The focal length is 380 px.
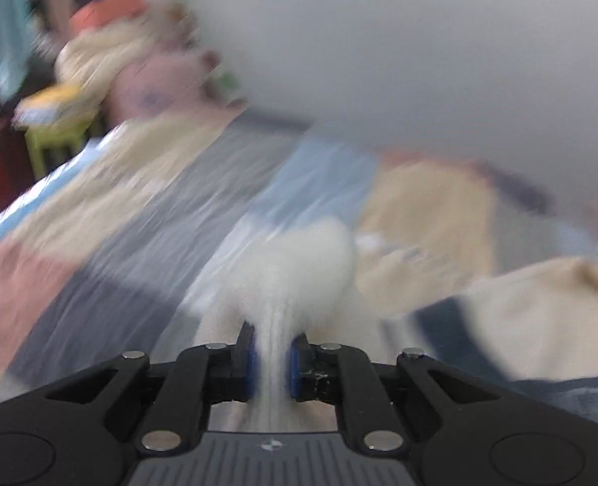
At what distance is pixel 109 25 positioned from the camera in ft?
4.233

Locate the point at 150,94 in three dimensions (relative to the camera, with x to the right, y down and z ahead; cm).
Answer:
(-54.1, -55.0, 124.5)

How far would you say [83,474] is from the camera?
0.147 ft

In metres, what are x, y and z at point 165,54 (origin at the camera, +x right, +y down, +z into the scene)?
(-0.551, -0.797, 1.382)

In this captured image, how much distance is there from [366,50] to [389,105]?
0.864 ft

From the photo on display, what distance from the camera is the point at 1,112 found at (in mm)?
1184

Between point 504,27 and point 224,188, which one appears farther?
point 504,27

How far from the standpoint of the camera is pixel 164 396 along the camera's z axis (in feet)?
0.240

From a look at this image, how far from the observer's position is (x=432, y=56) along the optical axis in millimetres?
1356

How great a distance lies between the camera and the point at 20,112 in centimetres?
112.9

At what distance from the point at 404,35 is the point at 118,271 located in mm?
1411

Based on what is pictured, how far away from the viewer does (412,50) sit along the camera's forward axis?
1.369 metres

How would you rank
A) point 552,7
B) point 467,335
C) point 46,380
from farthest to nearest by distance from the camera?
point 552,7 → point 467,335 → point 46,380

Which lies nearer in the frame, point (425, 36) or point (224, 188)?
point (224, 188)

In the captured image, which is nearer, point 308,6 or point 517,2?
point 517,2

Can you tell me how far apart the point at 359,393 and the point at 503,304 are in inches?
17.64

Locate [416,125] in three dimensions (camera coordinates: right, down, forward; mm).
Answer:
(526, -519, 1572)

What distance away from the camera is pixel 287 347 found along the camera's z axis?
4.64 inches

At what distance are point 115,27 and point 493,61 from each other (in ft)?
5.239

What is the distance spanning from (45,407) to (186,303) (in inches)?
15.53

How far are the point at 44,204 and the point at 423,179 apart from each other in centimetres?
68.9

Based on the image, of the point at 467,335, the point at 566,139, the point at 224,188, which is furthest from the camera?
the point at 566,139

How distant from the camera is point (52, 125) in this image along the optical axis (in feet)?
3.739
